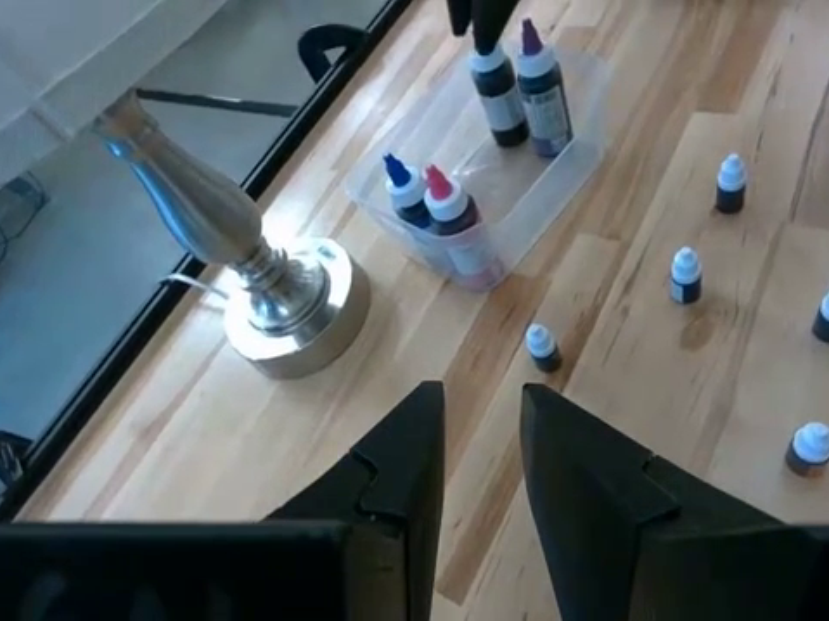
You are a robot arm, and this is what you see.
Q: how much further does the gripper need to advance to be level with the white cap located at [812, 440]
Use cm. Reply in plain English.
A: The gripper's remaining advance to be level with the white cap located at [812, 440] is 15.1 cm.
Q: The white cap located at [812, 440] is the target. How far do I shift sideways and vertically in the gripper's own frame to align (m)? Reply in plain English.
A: To line the gripper up with the white cap located at [812, 440] in its own frame, it should move 0.182 m right and 0.103 m down.
